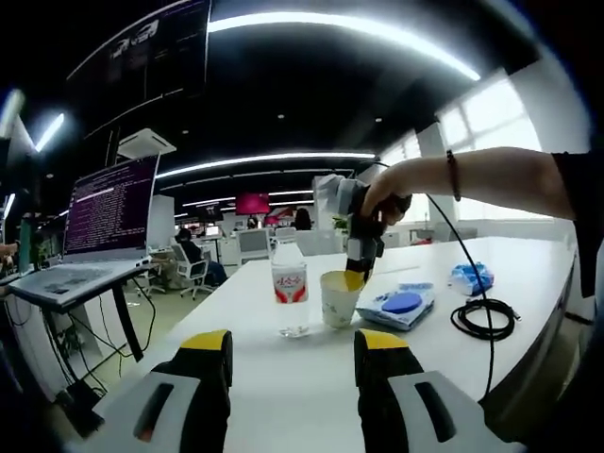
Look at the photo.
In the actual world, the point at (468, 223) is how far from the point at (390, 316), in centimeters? 296.3
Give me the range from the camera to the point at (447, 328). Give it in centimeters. 23.4
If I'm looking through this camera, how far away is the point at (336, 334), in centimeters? 29.8
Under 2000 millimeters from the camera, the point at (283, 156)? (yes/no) No.
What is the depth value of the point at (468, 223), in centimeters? 209.4
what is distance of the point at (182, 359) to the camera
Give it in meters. 0.069
